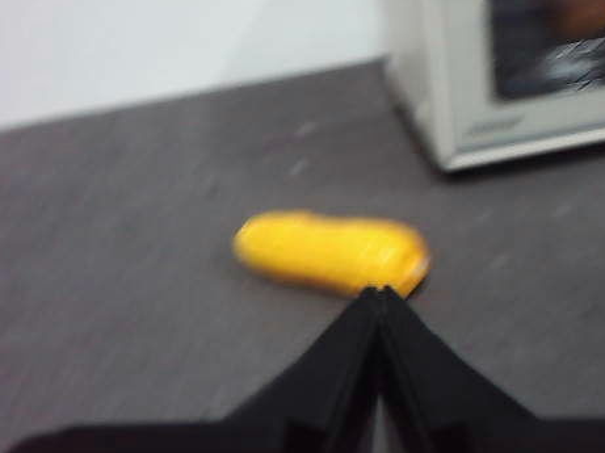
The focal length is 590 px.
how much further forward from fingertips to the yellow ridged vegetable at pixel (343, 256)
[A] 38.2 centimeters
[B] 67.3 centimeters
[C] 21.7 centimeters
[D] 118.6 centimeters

C

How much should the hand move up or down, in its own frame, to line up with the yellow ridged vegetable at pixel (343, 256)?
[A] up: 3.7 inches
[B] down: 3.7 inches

B

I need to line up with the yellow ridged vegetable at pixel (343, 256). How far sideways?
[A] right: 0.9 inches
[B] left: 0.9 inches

B

